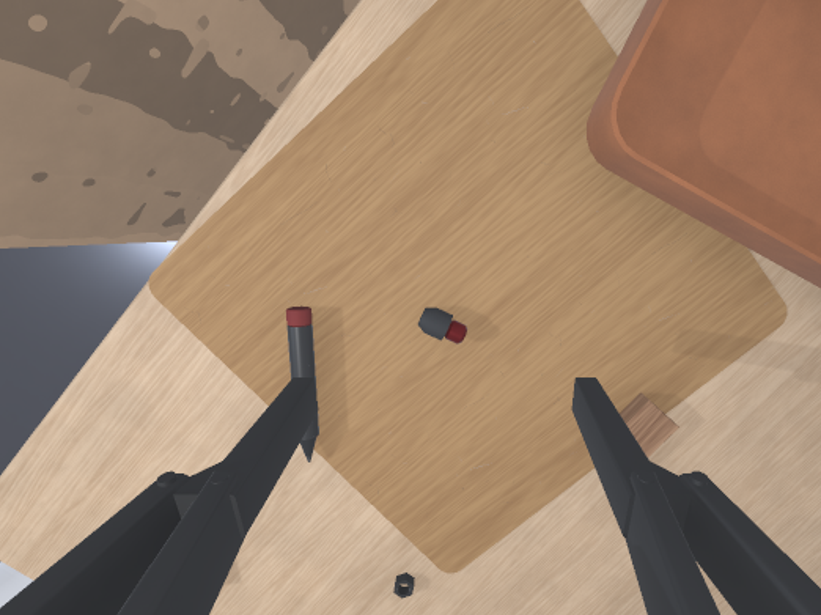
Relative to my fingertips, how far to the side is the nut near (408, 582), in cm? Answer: Left by 4.0 centimetres
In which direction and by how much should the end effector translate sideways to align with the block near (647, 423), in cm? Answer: Right by 14.6 centimetres
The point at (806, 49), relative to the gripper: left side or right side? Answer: Right
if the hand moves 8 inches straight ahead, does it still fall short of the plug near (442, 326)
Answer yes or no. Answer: No
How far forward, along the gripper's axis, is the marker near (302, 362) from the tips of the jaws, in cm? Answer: 11.3 centimetres
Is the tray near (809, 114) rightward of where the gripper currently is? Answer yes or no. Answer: Yes
